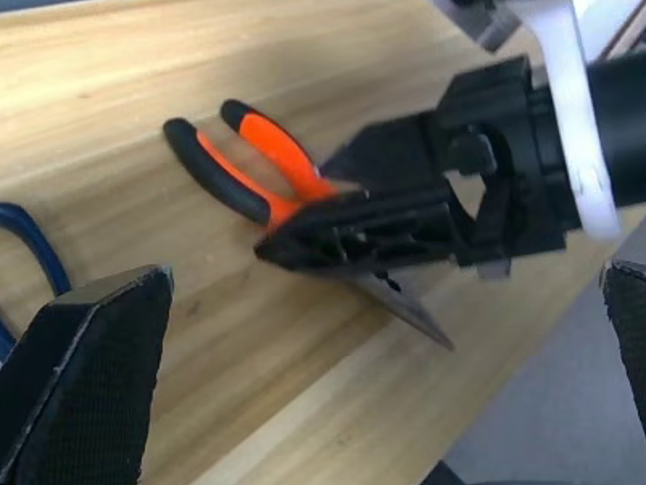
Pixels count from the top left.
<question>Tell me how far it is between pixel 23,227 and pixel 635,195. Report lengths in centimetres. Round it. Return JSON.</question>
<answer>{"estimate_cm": 22}</answer>
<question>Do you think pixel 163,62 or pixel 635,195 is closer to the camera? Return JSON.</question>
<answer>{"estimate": "pixel 635,195"}</answer>
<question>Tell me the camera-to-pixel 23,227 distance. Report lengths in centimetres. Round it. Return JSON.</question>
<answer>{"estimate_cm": 24}</answer>
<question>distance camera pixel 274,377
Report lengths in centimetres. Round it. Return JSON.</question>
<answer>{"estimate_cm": 25}</answer>
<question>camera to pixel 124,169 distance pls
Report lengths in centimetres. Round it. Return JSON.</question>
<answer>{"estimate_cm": 28}</answer>
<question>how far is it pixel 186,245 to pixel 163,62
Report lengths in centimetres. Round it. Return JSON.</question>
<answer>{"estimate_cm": 12}</answer>
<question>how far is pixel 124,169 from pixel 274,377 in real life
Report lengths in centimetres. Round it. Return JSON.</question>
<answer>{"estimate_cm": 12}</answer>
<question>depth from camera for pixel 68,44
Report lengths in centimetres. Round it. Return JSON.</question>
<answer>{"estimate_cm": 32}</answer>
